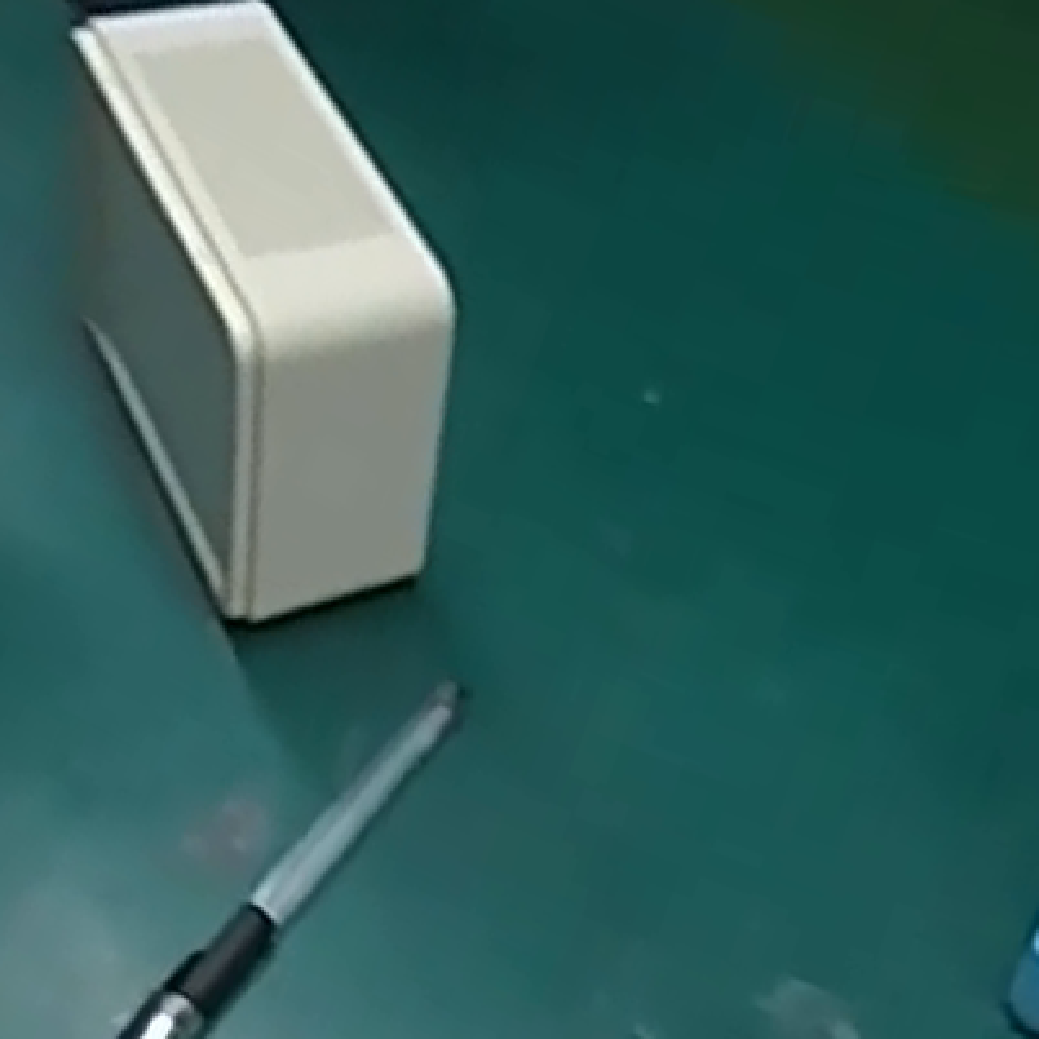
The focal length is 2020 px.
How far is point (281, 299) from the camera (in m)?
0.50
